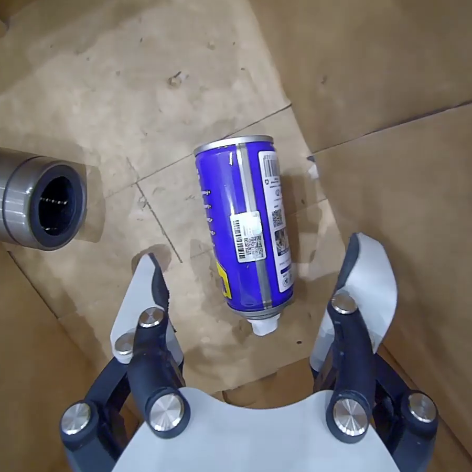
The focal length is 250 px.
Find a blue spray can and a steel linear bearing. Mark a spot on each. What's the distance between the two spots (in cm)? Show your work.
Blue spray can: pixel (247, 226), depth ≈ 11.7 cm
Steel linear bearing: pixel (14, 201), depth ≈ 11.8 cm
Offset across the image ≈ 11.0 cm
Depth offset = 11.8 − 11.7 = 0.1 cm
Straight-line distance = √(offset across the image² + depth offset²) = √(11.0² + 0.1²) = 11.0 cm
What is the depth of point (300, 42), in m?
0.100
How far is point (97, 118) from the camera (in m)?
0.152
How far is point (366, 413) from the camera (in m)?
0.058
